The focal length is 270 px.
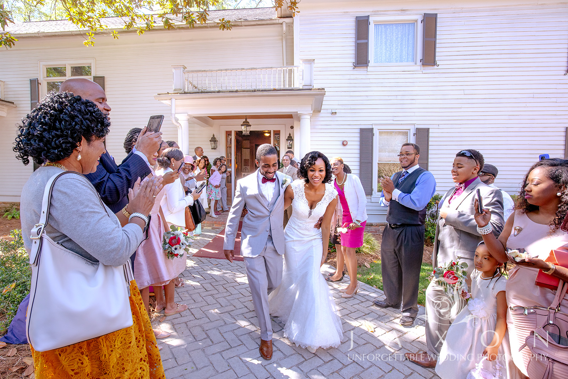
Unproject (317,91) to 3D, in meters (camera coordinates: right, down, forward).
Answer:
(1.00, -2.91, 8.11)

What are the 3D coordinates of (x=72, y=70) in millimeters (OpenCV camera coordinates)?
(-8846, -5000, 11469)

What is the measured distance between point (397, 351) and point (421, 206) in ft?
5.54

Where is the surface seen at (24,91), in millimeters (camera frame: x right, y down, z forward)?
(-11026, -4160, 11617)

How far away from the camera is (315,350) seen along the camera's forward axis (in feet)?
9.63

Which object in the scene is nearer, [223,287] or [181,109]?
[223,287]

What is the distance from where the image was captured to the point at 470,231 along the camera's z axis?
2672 millimetres

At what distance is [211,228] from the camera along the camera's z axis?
8766 mm

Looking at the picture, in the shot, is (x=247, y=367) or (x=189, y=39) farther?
(x=189, y=39)

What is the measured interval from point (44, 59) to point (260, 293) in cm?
1444

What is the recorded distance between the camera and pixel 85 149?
1.50 metres

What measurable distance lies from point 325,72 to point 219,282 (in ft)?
26.1

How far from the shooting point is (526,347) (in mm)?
1937

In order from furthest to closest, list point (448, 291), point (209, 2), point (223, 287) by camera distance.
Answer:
point (209, 2) → point (223, 287) → point (448, 291)

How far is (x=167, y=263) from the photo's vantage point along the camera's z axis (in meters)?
3.53

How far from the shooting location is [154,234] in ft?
11.1

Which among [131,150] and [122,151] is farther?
[122,151]

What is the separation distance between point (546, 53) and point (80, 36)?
17.0 metres

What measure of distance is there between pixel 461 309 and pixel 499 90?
976 cm

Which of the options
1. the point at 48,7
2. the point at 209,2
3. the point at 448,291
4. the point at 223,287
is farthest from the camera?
the point at 48,7

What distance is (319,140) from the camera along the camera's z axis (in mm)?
9805

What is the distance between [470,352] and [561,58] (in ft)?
38.2

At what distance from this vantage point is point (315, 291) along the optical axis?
3.08m
